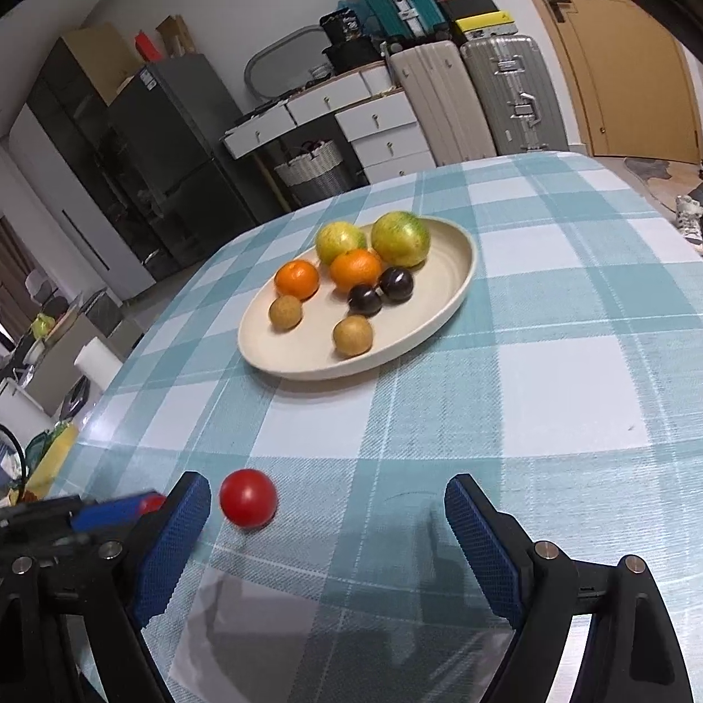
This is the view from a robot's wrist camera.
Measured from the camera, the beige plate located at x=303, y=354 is 26.7 centimetres away.
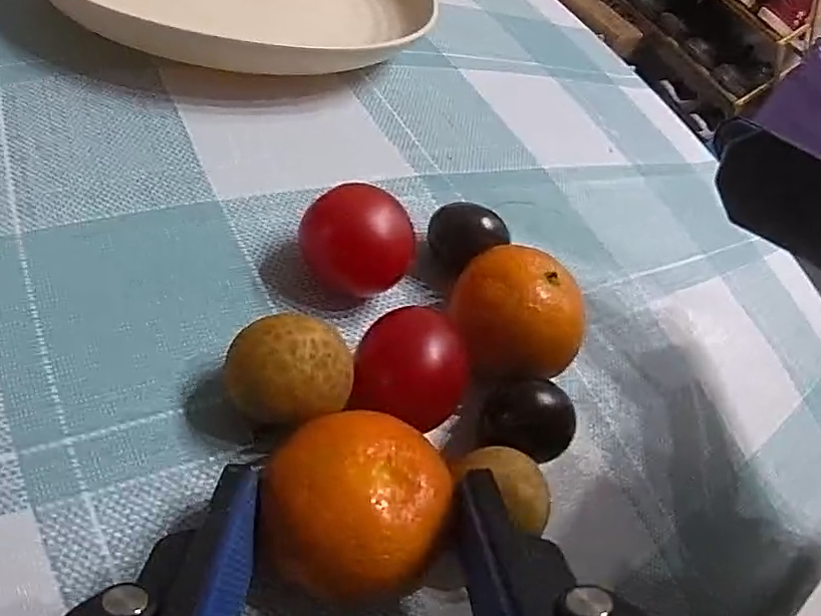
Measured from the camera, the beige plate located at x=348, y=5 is 32.4 centimetres away.
